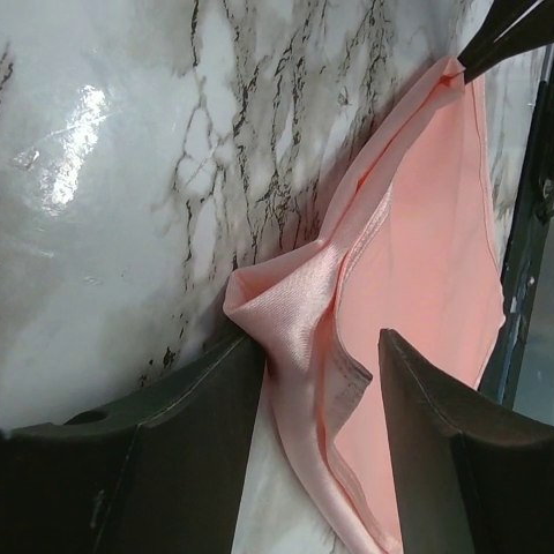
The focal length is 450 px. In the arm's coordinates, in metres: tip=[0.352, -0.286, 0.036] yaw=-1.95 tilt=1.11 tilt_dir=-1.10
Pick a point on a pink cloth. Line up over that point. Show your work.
Pink cloth: pixel (401, 259)
Going straight down, the gripper lands at: (311, 339)
Error right in the image ≈ 0.097 m
Error up in the image ≈ 0.019 m
Image right, in the arm's axes = (cos(yaw), sin(yaw)) = (cos(-1.95), sin(-1.95)) = (-0.370, -0.929)
Image up, in the arm's axes = (-sin(yaw), cos(yaw)) = (0.929, -0.370)
Move = error right × image right + error up × image up = 0.097 × (-0.370, -0.929) + 0.019 × (0.929, -0.370) = (-0.018, -0.097) m
Target = tip + move = (0.352, -0.286) + (-0.018, -0.097) = (0.334, -0.383) m
Distance to move = √((-0.018)² + (-0.097)²) = 0.099 m
Lined up to begin with (within 0.02 m)? 0.099 ≥ 0.02, so no
